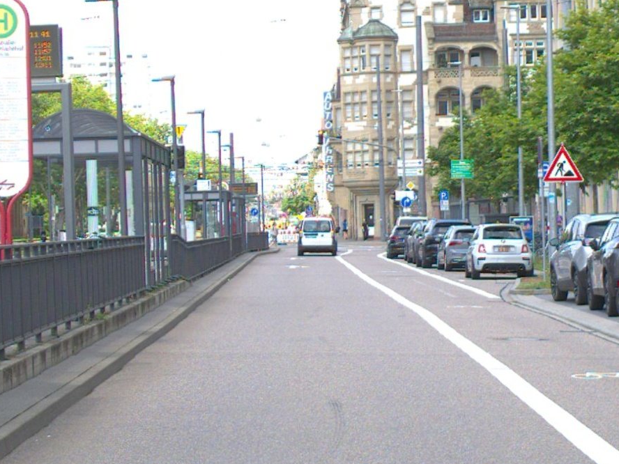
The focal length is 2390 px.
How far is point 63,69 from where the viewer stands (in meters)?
28.0

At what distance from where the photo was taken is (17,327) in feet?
65.0

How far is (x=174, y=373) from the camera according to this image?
2381cm

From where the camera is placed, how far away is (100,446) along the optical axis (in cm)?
1631

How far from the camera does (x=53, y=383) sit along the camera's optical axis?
815 inches

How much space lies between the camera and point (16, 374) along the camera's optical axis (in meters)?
18.7

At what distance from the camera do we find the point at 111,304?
1114 inches

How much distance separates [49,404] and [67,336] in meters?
6.23

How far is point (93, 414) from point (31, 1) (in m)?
5.73

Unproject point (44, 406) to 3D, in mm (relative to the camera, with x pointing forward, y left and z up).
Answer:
(18181, 2014, -1320)

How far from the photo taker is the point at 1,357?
61.2 ft

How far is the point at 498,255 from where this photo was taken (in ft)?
207

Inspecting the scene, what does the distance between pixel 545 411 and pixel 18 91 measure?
6725 millimetres

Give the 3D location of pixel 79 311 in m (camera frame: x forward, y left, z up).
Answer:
(24.72, 2.37, -0.81)

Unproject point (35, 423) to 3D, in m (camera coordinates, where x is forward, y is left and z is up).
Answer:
(16.93, 1.94, -1.34)
